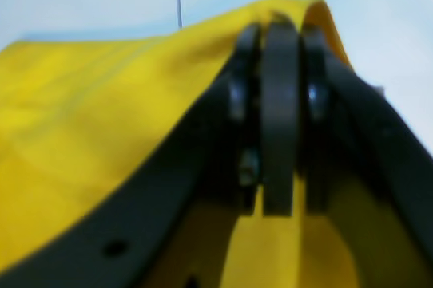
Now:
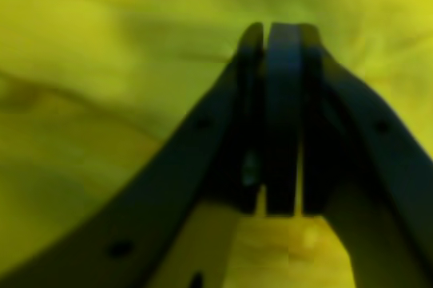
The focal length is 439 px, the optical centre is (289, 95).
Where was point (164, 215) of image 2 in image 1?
on the gripper
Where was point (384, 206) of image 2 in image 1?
on the gripper
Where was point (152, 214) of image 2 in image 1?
on the gripper
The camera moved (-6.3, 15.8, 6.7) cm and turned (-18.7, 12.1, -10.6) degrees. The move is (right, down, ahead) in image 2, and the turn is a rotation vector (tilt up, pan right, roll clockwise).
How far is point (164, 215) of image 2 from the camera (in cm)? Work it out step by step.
Same point in image 1: it moves with the camera, so can't triangulate
Depth ≈ 6.3 cm
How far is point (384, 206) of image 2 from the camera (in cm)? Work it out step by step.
Same point in image 1: it moves with the camera, so can't triangulate
Depth ≈ 6.7 cm
